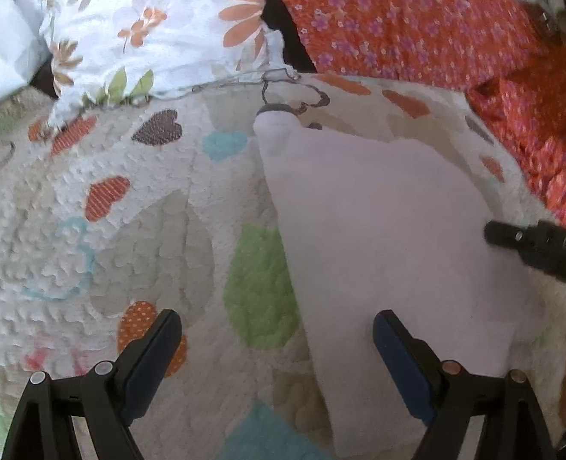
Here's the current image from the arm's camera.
Query: Range to the heart-print quilt at (66,217)? Answer in centimeters.
Result: The depth is 20.8 cm.
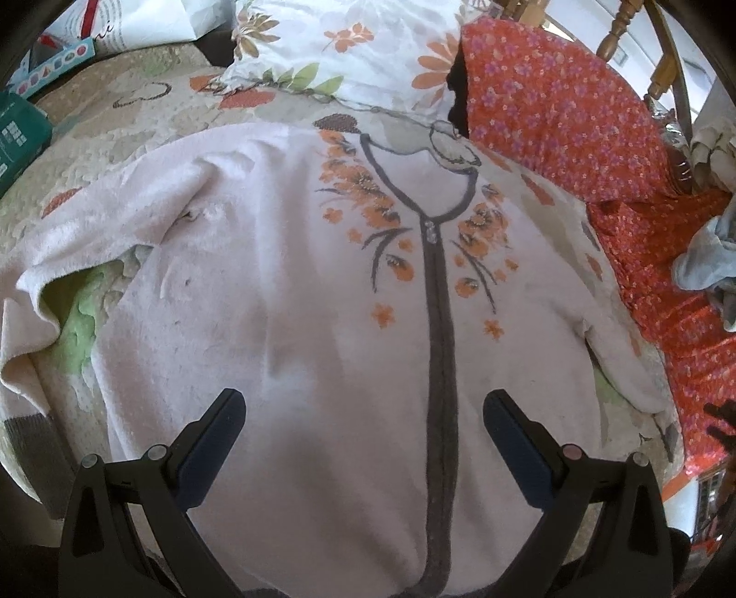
Query: Range to the pale pink zip-up garment at (285,295)? Answer in centimeters.
Result: The depth is 17.3 cm.
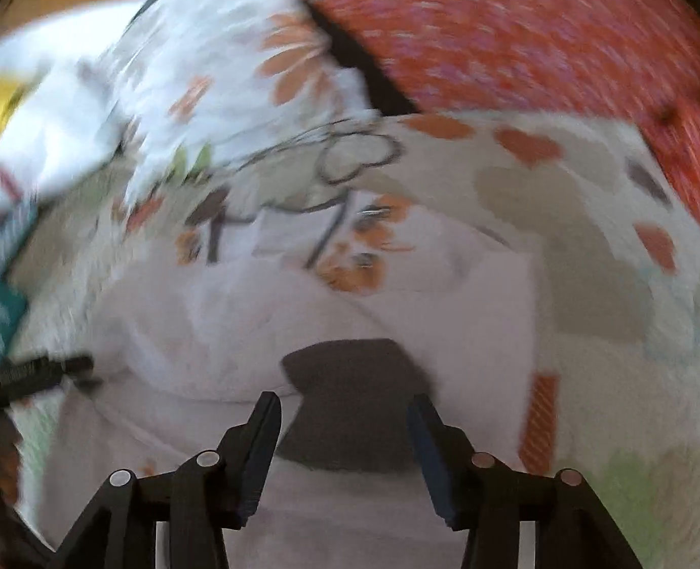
Query: Range to the pale pink garment at (349,551)? Answer in centimeters.
Result: The depth is 11.8 cm.
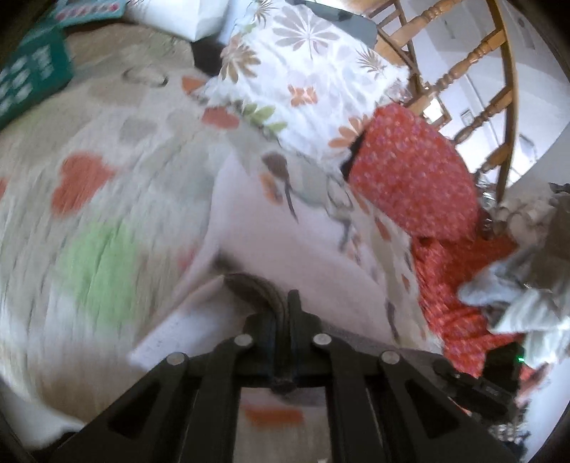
Query: Range to the floral pillow at (306,78)? Answer in centimeters.
Result: The depth is 41.1 cm.
